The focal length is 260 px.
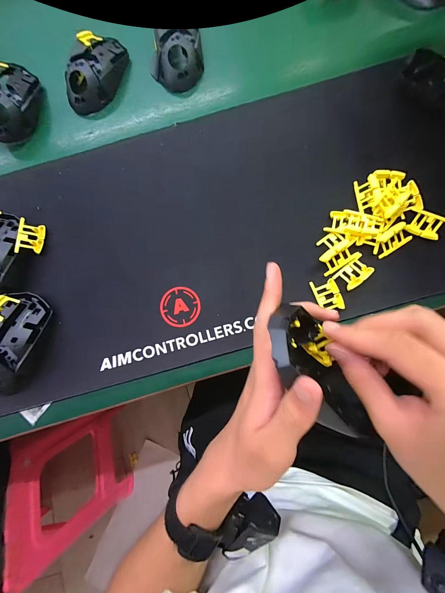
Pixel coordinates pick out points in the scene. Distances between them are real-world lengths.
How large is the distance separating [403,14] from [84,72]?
0.47m

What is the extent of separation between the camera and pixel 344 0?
0.41 meters

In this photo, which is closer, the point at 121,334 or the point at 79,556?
the point at 121,334

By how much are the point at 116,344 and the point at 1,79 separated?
0.38m

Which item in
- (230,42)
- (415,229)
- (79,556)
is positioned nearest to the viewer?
(415,229)

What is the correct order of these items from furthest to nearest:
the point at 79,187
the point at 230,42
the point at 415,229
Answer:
1. the point at 230,42
2. the point at 79,187
3. the point at 415,229

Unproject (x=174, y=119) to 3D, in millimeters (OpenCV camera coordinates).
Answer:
(-65, -241, 348)

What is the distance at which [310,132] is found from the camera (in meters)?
0.35

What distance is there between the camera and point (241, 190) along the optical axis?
36.6 cm

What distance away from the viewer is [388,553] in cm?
26.2

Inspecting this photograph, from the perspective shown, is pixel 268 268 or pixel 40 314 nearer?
pixel 268 268

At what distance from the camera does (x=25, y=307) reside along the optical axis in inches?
11.55

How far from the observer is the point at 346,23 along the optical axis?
1.403ft

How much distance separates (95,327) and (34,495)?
57.8cm

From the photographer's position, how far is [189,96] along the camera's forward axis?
1.168 ft

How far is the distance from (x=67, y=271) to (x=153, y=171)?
16.9 centimetres

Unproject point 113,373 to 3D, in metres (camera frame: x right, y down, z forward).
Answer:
(-0.128, 0.091, 0.300)

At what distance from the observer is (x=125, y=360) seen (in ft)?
0.98

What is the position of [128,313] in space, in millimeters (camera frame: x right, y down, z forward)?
(-125, 23, 340)

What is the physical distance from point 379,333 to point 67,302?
32.6cm

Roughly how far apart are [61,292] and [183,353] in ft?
0.55

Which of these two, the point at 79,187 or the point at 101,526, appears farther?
the point at 101,526

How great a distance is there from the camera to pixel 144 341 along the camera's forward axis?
34.0 centimetres
